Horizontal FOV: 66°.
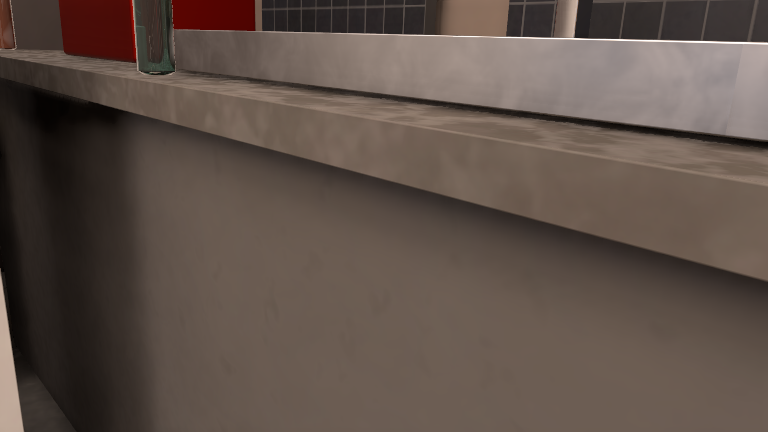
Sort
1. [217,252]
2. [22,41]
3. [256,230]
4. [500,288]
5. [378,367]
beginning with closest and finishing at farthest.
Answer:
[500,288] → [378,367] → [256,230] → [217,252] → [22,41]

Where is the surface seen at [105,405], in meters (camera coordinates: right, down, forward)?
(-0.640, 0.435, 1.366)

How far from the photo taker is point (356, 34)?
0.677 metres

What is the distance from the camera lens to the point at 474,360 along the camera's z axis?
51.9 cm

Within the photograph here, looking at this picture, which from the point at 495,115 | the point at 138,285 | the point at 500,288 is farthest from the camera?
the point at 138,285

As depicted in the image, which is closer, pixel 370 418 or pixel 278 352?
pixel 370 418

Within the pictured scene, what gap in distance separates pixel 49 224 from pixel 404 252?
1236 millimetres

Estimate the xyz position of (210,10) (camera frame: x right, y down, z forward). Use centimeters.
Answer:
(-39.1, -46.4, 134.1)

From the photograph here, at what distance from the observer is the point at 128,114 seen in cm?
99.1

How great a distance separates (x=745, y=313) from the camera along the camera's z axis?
0.355m

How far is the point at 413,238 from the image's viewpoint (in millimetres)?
549

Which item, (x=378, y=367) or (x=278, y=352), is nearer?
(x=378, y=367)

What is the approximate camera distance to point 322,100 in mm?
620

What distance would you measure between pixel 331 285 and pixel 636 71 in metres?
0.370

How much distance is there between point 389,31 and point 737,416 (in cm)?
171.7

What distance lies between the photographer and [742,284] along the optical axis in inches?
13.93

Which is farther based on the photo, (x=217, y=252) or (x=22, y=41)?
(x=22, y=41)

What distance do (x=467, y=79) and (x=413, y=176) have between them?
158 millimetres

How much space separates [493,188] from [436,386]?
233 millimetres

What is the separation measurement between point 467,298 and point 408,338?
0.304 feet

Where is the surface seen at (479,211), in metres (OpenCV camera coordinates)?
(0.078, -0.004, 0.488)

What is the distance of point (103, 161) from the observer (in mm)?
1114

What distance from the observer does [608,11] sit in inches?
54.91
